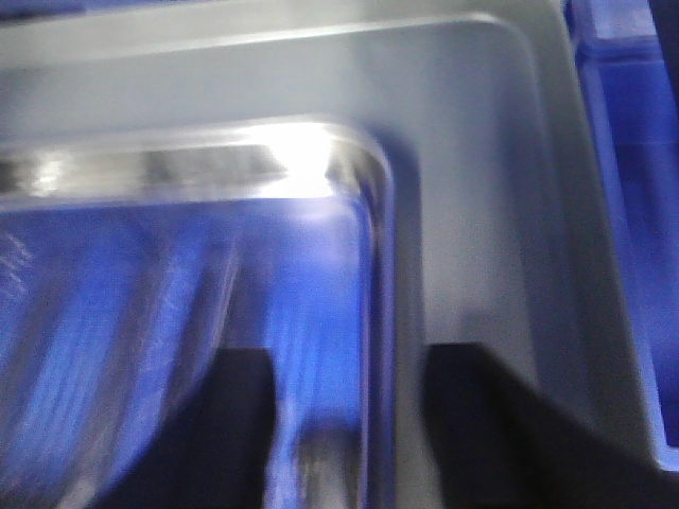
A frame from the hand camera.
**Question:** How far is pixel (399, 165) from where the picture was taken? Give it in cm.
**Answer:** From the lens, pixel (399, 165) is about 22.1 centimetres away.

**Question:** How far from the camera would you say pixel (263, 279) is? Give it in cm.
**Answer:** Pixel (263, 279) has a depth from the camera of 26.6 centimetres.

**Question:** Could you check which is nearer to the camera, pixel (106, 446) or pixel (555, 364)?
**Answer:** Comparing pixel (106, 446) with pixel (555, 364), the nearer to the camera is pixel (555, 364).

